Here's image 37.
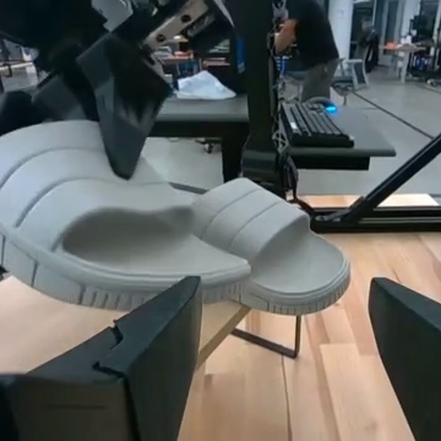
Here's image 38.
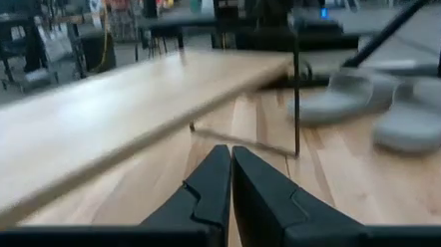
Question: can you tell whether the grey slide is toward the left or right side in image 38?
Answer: right

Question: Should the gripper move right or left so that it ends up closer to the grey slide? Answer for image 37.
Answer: left

